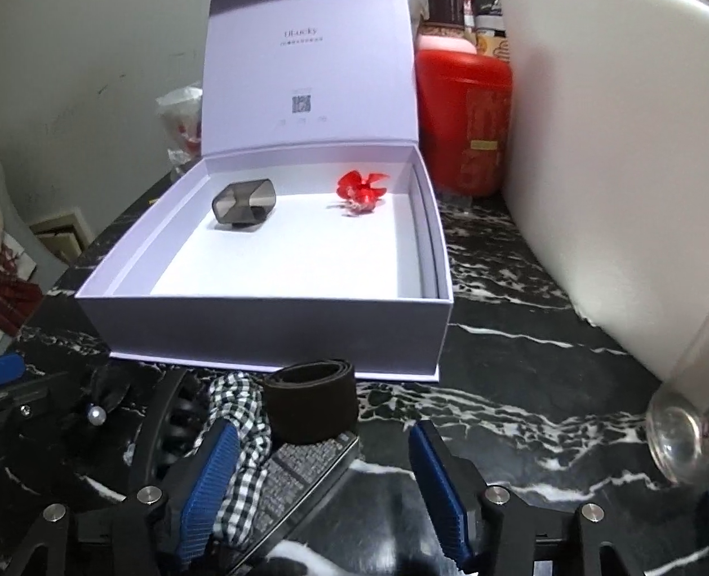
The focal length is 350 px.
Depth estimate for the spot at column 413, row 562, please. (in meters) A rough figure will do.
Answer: About 0.11 meters
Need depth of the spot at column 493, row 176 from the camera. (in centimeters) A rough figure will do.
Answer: About 33 centimeters
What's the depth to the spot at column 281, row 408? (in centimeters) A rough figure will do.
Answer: About 14 centimeters
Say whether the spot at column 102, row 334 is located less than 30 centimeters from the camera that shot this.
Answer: Yes
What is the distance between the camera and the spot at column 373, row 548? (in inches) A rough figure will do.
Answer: About 5 inches
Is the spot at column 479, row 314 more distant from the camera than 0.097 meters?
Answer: Yes
